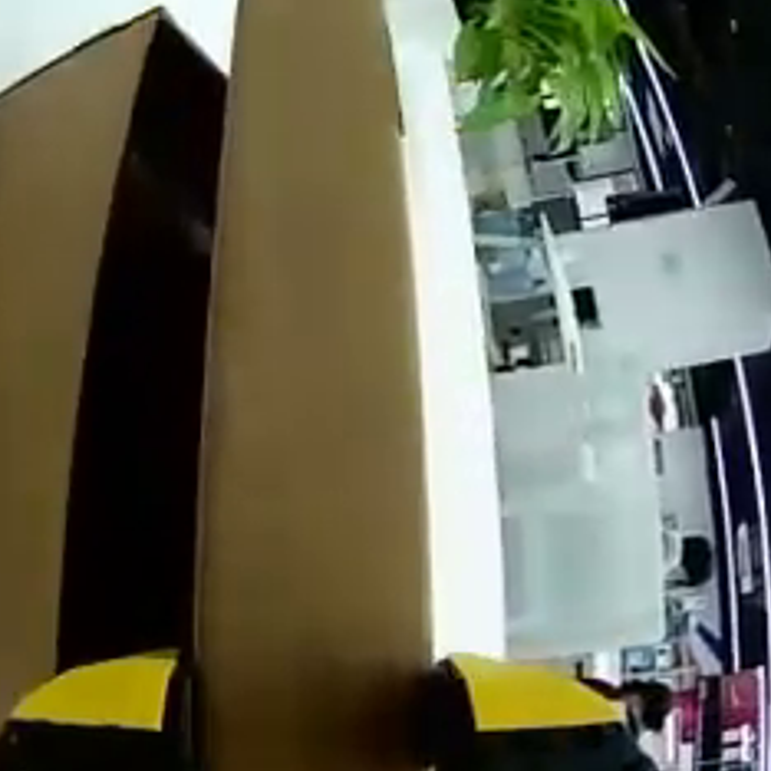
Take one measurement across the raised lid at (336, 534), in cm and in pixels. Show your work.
Real size ≈ 4.0 cm
Endpoints: (198, 536), (425, 533)
Size in the image = sqrt((425 - 198)^2 + (536 - 533)^2) = 227 px
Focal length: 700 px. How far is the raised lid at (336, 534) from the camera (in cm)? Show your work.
Distance from the camera = focal length * real size / size in the image = 700 * 4.0 / 227 = 12.3 cm
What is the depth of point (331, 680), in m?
0.106
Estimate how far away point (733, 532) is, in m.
4.699
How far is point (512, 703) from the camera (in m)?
0.088
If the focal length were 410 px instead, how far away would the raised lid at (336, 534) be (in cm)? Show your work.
Distance from the camera = focal length * real size / size in the image = 410 * 4.0 / 227 = 7.2 cm
